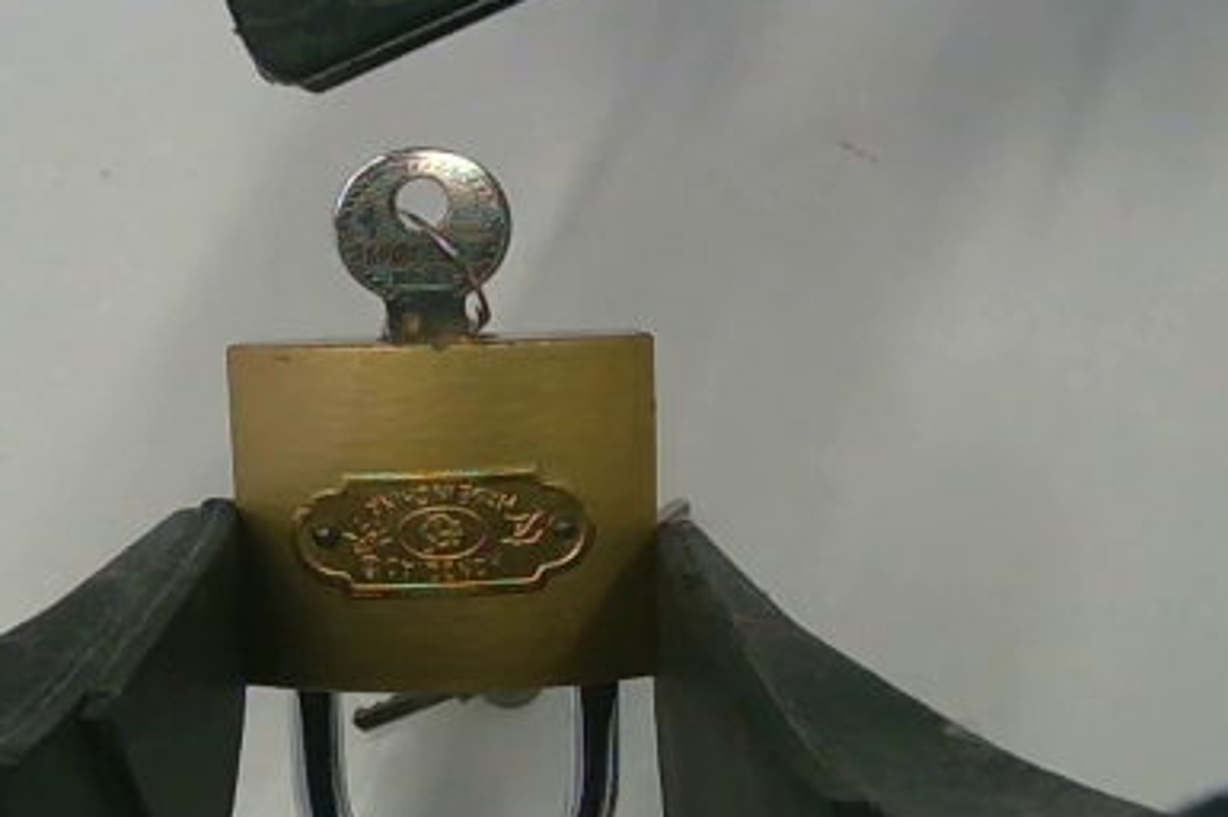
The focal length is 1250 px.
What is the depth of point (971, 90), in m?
0.332
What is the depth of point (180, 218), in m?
0.314
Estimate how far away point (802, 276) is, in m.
0.309
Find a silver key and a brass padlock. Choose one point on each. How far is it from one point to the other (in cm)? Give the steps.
Silver key: at (425, 234), depth ≈ 13.6 cm
Brass padlock: at (444, 505), depth ≈ 13.5 cm
Offset across the image ≈ 2.9 cm
Depth offset = 13.6 − 13.5 = 0.1 cm
Straight-line distance = √(offset across the image² + depth offset²) = √(2.9² + 0.1²) = 2.9 cm
